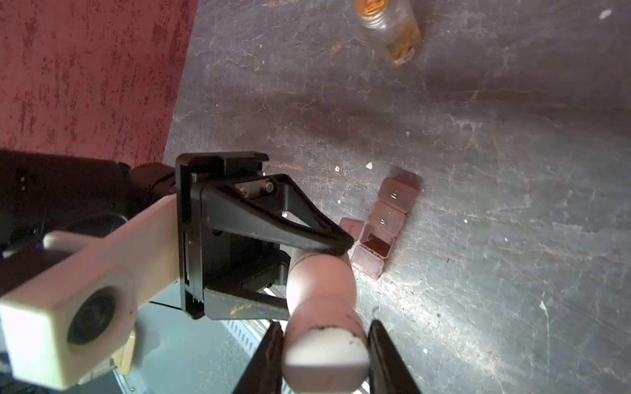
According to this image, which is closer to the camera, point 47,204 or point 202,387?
point 47,204

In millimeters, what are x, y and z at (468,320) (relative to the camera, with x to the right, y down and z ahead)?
(164, 123, 268)

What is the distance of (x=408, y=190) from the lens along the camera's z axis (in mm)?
280

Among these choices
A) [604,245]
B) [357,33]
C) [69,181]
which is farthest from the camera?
[357,33]

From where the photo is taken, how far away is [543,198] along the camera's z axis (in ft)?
0.766

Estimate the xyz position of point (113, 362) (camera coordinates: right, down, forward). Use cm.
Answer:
(-55.8, 42.9, 71.5)

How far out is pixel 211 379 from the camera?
509mm

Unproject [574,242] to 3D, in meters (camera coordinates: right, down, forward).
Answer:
(0.233, 0.038, 0.221)

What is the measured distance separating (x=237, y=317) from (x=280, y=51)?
399mm

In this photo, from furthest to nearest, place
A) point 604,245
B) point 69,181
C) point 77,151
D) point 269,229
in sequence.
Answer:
1. point 77,151
2. point 604,245
3. point 69,181
4. point 269,229

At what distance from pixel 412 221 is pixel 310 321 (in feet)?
0.803

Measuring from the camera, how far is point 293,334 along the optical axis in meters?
0.085

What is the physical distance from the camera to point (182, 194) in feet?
0.491

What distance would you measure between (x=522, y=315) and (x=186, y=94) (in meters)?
0.677

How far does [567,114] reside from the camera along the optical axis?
0.224 metres

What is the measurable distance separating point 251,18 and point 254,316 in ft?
1.599

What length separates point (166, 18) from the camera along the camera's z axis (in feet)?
1.878

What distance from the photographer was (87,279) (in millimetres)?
92

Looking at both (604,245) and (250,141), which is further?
(250,141)

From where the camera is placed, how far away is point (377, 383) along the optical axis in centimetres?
7.6

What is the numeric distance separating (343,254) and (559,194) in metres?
0.233

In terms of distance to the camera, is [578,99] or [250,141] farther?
[250,141]

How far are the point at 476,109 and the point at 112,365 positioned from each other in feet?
3.299
